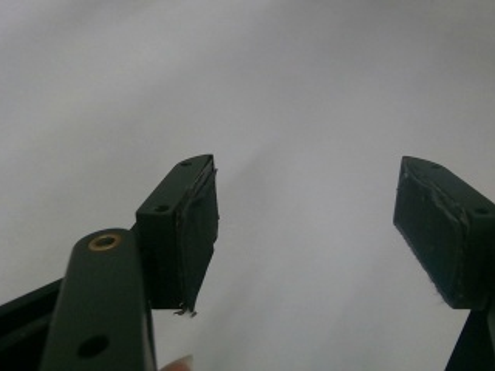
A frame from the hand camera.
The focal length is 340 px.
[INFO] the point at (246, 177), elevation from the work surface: 0.0 centimeters
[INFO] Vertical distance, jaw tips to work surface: 8.6 centimeters
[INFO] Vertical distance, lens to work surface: 18.1 centimeters
